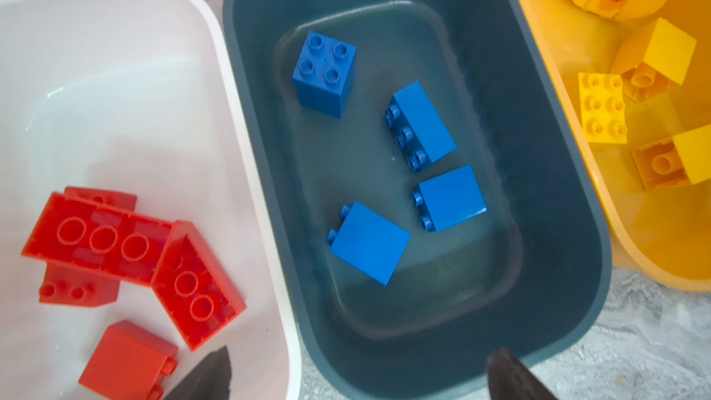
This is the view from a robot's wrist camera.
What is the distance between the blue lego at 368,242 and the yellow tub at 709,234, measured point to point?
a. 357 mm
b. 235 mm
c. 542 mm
b
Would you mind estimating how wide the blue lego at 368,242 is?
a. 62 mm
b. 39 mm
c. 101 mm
b
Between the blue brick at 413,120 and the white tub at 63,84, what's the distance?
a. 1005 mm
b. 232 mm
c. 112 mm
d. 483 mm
b
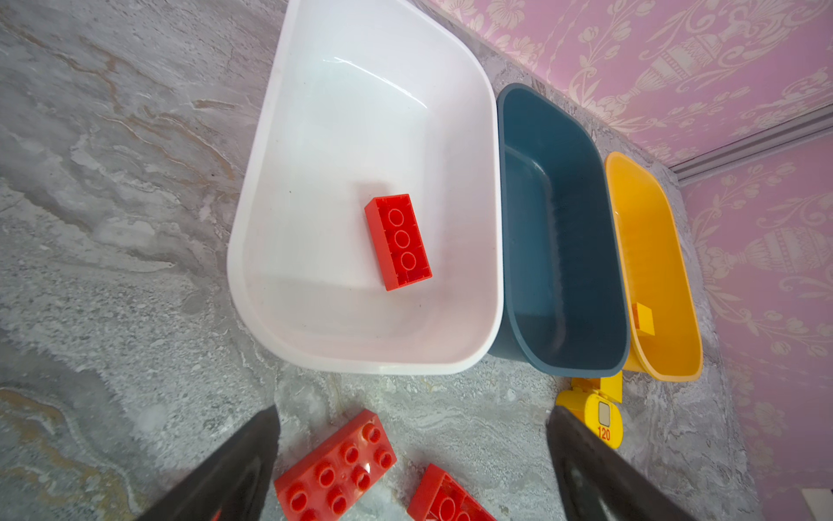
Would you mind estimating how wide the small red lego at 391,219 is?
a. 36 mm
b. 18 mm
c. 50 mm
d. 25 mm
a
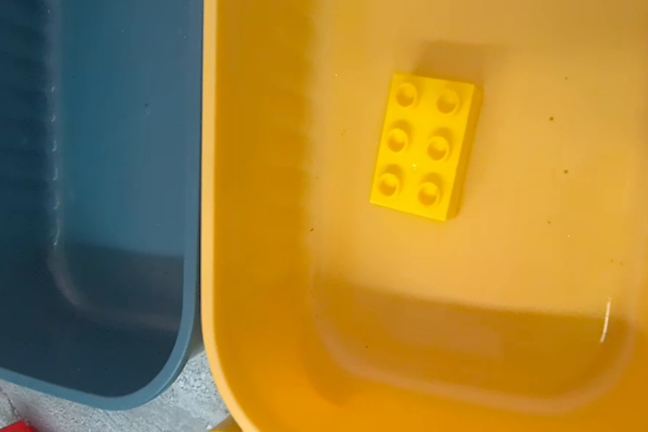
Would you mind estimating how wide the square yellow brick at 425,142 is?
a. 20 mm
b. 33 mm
b
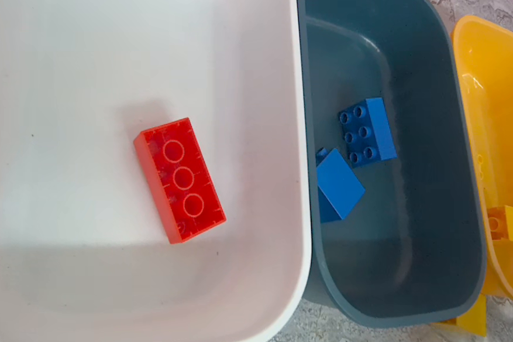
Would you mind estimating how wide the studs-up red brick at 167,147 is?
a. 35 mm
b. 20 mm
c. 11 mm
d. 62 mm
a
